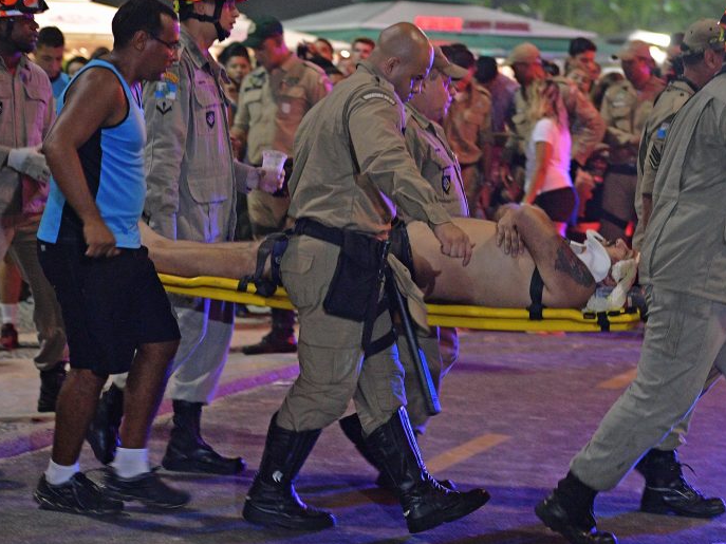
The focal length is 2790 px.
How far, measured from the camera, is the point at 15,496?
12.2 m

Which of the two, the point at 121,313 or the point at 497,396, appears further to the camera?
the point at 497,396

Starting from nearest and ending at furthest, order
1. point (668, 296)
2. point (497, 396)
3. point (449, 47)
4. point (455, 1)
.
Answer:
1. point (668, 296)
2. point (497, 396)
3. point (449, 47)
4. point (455, 1)

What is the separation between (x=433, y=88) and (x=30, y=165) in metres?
2.18

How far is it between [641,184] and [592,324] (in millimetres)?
1629

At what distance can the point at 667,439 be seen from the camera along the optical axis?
12.3 metres

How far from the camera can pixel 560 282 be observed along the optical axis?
41.1 ft

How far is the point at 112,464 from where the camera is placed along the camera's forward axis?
11969mm

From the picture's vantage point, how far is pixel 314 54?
90.5ft

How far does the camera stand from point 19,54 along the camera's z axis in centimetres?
1515

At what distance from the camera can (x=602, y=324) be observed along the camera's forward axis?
11.9 metres

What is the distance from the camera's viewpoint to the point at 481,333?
23627mm

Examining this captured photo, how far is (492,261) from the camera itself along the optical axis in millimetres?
12697

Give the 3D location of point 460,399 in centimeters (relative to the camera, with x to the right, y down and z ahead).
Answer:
(60, 79, 1730)

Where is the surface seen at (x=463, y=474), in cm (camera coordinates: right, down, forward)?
(48, 98, 1341)

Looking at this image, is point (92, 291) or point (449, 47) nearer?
point (92, 291)

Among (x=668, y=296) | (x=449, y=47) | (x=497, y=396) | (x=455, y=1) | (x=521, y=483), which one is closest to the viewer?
(x=668, y=296)

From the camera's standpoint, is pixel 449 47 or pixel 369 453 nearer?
pixel 369 453

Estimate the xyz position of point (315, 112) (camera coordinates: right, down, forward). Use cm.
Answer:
(-19, -65, 1131)

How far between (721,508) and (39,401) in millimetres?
4767

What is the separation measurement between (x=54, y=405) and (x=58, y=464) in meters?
4.16

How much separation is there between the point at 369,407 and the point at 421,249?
5.77ft

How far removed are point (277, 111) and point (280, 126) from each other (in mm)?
120
